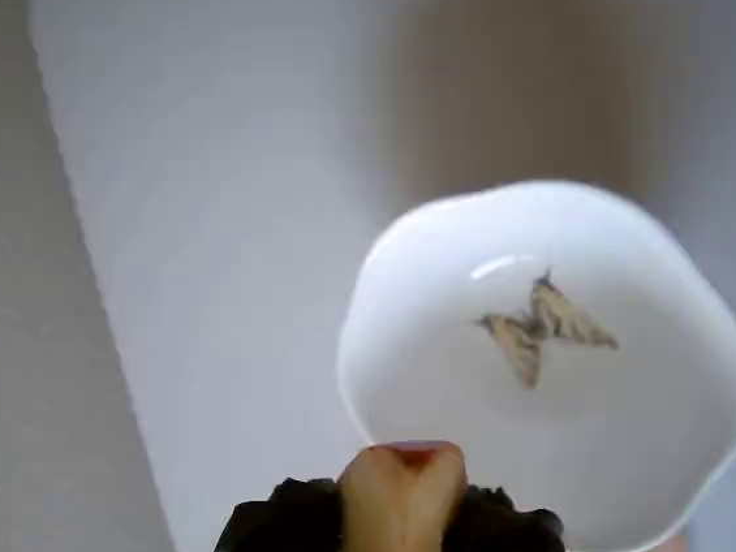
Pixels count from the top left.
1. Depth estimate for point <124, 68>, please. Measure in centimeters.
Roughly 28.3 centimeters.
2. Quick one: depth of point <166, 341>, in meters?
0.320 meters or so.
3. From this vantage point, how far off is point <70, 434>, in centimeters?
Roughly 28.8 centimeters from the viewpoint.
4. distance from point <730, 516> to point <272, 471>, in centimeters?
Roughly 25.0 centimeters.
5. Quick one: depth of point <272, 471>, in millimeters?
Roughly 304 millimeters from the viewpoint.
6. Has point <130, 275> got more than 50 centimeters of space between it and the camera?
No
